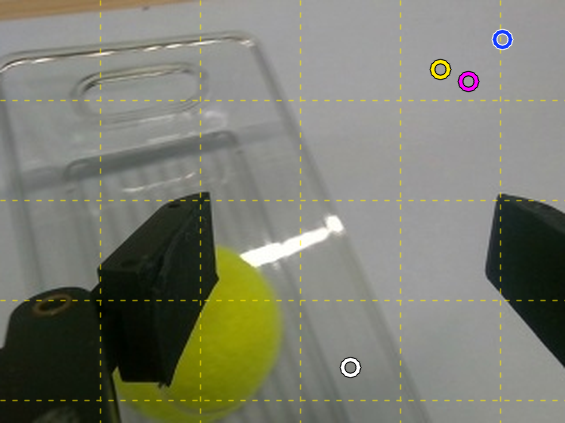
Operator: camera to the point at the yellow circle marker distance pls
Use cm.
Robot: 29.6
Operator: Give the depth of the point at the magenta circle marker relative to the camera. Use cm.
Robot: 29.7
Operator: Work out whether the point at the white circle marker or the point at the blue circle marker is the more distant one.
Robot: point at the blue circle marker
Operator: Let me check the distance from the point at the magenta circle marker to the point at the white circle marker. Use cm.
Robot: 24.0
